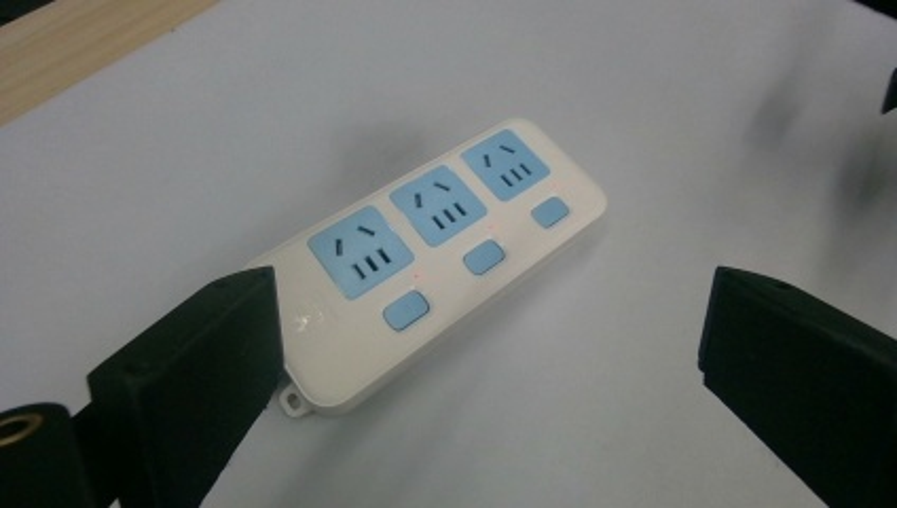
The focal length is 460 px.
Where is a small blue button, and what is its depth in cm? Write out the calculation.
Location: (409, 307)
Edges: (387, 323), (424, 298)
Size in pixels = sqrt((424 - 387)^2 + (323 - 298)^2) = 45 px
True size: about 1.8 cm
Depth = focal length * true size / size in pixels = 460 * 1.8 / 45 = 18.4 cm
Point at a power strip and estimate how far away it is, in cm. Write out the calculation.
Location: (394, 269)
Edges: (381, 190), (456, 323)
Size in pixels = sqrt((456 - 381)^2 + (323 - 190)^2) = 153 px
True size: about 7.0 cm
Depth = focal length * true size / size in pixels = 460 * 7.0 / 153 = 21.0 cm
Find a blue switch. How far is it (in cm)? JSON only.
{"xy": [553, 210], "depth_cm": 21.9}
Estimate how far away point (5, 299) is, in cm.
19.7
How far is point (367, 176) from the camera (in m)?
0.249
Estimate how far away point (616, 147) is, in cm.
28.2
